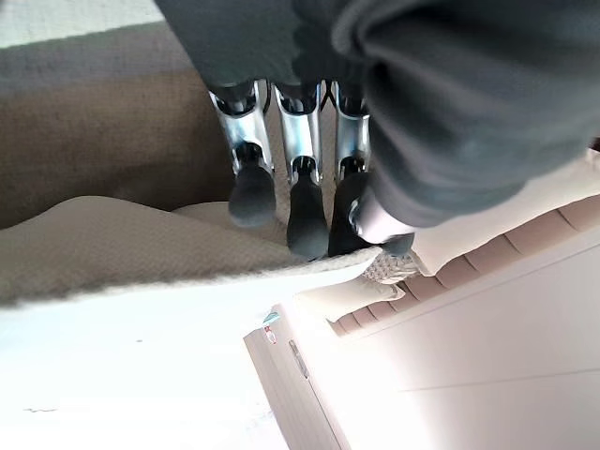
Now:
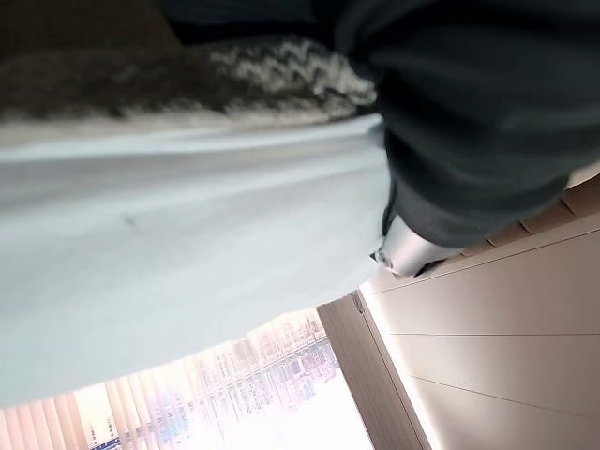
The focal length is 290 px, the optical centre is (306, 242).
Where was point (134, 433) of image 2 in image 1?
out of view
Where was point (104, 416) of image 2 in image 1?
out of view
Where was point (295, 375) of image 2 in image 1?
out of view
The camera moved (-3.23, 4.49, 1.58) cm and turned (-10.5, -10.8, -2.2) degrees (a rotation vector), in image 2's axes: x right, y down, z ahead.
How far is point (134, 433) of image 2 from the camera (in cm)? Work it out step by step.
Match in image 1: out of view, so can't triangulate
Depth by eye ≈ 143.0 cm
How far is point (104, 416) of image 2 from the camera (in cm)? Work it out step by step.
Match in image 1: out of view, so can't triangulate
Depth by eye ≈ 140.6 cm
